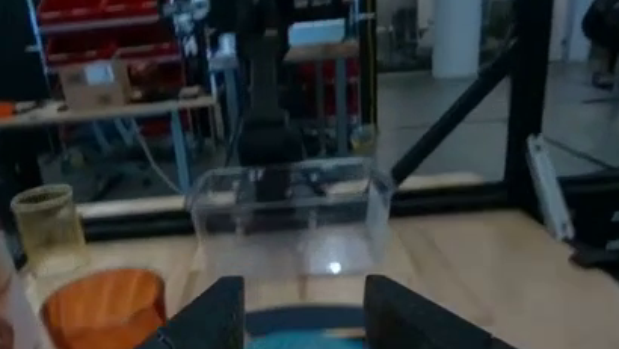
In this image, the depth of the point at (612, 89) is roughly 555.9 cm.
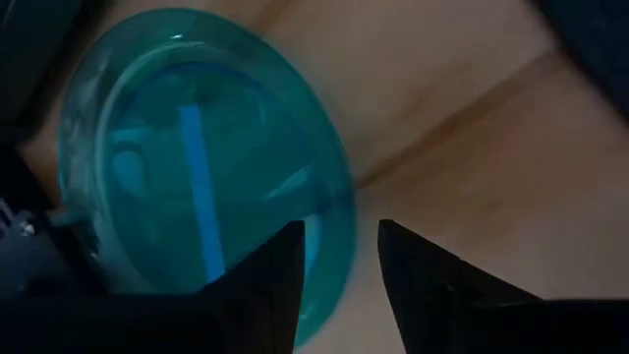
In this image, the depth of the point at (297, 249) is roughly 8.5 cm.
